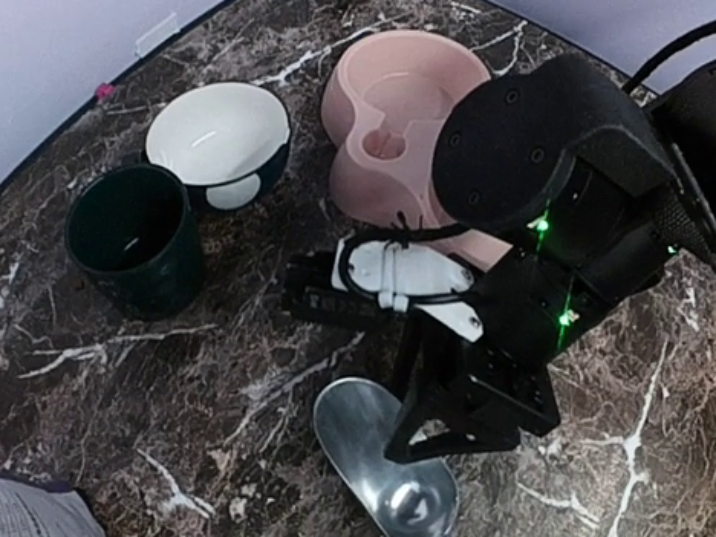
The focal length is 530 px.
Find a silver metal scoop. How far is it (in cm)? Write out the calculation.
Location: (412, 499)
Edge pixels: (376, 524), (449, 470)
Span in pixels = √((449 - 376)² + (524 - 470)²) = 91 px
Real span ≈ 5.7 cm
Distance = focal length × real span / span in pixels = 530 × 5.7 / 91 = 33.2 cm
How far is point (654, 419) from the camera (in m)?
0.385
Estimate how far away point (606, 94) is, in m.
0.145
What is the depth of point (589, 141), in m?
0.144
